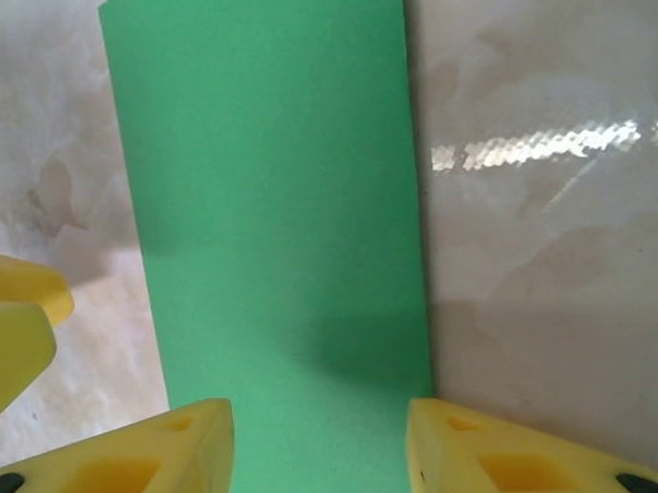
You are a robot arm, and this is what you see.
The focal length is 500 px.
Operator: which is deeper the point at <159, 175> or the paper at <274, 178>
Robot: The point at <159, 175>.
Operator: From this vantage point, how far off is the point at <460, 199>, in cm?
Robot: 8.5 cm.
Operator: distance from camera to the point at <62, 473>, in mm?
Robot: 64 mm.
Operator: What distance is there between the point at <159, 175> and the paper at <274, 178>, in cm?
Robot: 4.3 cm.
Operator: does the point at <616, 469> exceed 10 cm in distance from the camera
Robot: No.
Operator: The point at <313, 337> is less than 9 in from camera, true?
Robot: Yes.
